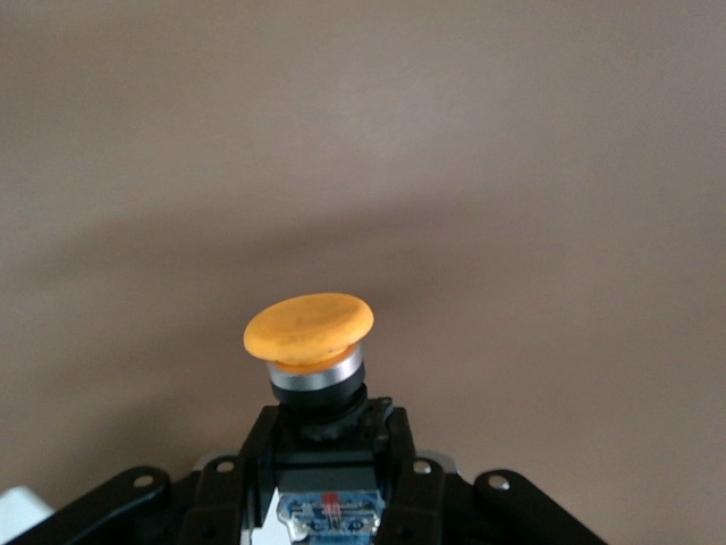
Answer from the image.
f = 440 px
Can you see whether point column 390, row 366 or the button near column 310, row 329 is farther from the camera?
point column 390, row 366
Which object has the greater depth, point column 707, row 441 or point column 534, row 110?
point column 707, row 441
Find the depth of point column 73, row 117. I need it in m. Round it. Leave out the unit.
0.43
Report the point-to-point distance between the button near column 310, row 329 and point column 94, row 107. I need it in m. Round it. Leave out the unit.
0.42
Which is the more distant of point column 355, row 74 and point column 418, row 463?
point column 355, row 74
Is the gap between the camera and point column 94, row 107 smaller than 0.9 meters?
yes
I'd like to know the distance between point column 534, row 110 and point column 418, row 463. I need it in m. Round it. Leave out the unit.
0.40
